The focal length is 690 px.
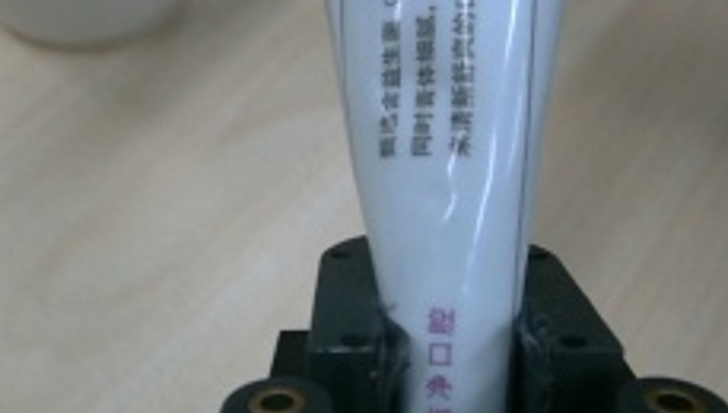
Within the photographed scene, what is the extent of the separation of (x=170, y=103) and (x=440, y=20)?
16.6 centimetres

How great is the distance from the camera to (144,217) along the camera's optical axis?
0.203m

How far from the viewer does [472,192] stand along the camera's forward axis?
7.6cm

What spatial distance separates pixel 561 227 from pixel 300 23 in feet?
0.370

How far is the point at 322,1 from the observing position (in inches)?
9.85

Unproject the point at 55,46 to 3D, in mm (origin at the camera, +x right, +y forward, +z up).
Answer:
(-98, 225, 51)

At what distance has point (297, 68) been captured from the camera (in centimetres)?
23.5

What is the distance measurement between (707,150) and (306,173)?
0.138 metres

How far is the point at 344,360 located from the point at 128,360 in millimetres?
127

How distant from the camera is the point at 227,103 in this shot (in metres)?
0.225

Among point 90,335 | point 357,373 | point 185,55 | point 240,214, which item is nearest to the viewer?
point 357,373

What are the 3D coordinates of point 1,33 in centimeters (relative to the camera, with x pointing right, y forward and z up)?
(-11.7, 22.8, 5.6)

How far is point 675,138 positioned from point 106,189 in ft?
0.616

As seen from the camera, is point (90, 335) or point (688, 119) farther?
point (688, 119)

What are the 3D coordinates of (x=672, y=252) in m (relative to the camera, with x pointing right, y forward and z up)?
(0.098, 0.216, -0.015)

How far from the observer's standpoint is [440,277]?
80 millimetres

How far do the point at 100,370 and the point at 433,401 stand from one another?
126mm

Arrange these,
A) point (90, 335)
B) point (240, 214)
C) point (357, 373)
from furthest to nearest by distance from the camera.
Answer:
point (240, 214) → point (90, 335) → point (357, 373)

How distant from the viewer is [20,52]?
225 mm

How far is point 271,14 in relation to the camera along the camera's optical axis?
0.245 meters

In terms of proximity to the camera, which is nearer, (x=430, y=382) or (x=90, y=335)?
(x=430, y=382)

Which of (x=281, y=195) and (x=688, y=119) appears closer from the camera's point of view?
(x=281, y=195)

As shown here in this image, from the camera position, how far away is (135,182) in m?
0.208
